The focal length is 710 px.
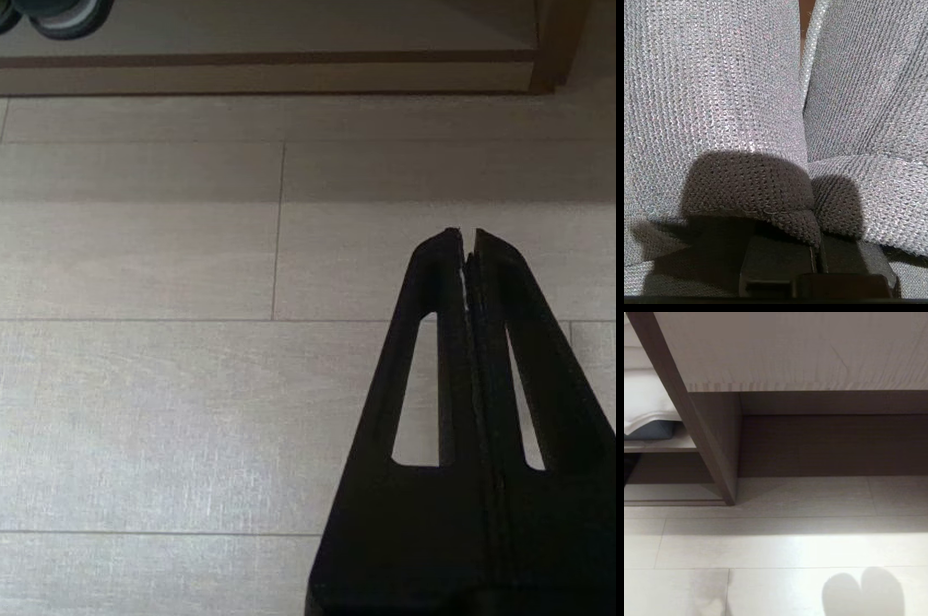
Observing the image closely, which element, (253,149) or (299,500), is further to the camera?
(253,149)

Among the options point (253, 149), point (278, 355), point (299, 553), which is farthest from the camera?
point (253, 149)

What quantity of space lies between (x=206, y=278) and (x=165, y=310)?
0.050 metres

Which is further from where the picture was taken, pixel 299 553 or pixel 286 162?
pixel 286 162

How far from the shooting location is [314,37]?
0.699m

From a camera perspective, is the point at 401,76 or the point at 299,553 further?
the point at 401,76

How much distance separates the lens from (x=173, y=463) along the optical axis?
0.683 metres

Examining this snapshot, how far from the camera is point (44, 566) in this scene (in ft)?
2.221

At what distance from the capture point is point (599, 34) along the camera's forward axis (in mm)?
731

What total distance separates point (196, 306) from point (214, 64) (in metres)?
0.244

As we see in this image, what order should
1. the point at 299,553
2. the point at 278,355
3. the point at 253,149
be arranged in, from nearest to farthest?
1. the point at 299,553
2. the point at 278,355
3. the point at 253,149

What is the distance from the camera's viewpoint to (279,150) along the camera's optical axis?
0.756 metres

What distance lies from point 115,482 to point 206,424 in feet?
0.319

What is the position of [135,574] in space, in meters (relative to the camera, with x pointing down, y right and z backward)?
(0.235, -0.150, -0.662)

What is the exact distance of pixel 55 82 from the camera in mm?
779

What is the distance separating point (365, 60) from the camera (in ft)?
2.290

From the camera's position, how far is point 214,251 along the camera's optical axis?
736 millimetres

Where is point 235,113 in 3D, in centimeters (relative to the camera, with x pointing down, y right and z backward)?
(-21.1, -7.5, -77.6)

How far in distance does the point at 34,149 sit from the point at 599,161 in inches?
23.57

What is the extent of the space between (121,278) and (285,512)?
28.5 cm

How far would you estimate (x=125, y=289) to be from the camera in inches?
29.07

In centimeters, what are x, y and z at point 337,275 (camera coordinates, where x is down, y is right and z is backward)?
(-3.3, 3.1, -70.9)

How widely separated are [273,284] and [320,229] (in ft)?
0.240
